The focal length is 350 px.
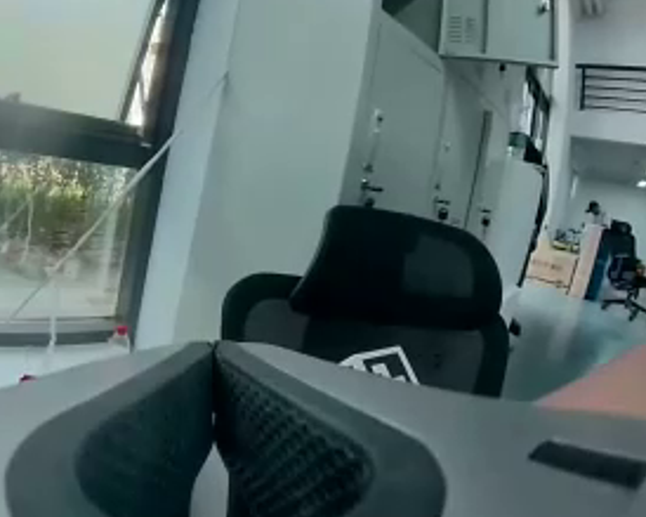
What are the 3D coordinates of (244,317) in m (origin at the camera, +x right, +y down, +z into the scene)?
(-0.113, 0.090, 0.531)

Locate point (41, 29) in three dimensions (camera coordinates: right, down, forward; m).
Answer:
(-0.817, -0.662, 0.686)

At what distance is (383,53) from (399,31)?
77 mm

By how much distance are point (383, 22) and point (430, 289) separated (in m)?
0.46

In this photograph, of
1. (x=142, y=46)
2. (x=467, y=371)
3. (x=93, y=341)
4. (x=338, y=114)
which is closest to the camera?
(x=338, y=114)

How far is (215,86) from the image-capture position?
0.83 metres

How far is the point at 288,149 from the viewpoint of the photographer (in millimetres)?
669

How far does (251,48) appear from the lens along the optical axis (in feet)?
2.41

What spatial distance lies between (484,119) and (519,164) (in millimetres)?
452

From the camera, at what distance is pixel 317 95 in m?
0.61

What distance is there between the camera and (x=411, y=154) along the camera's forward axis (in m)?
0.73

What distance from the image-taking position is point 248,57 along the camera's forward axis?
744mm

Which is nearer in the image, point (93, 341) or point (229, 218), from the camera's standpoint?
point (229, 218)

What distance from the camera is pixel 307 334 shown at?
56.5cm

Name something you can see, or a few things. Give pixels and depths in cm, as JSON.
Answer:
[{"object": "chair", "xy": [380, 298], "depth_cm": 57.9}]

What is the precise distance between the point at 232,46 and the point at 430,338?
80.2 centimetres

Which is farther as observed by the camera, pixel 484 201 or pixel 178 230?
pixel 484 201

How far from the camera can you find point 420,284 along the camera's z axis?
1.975ft
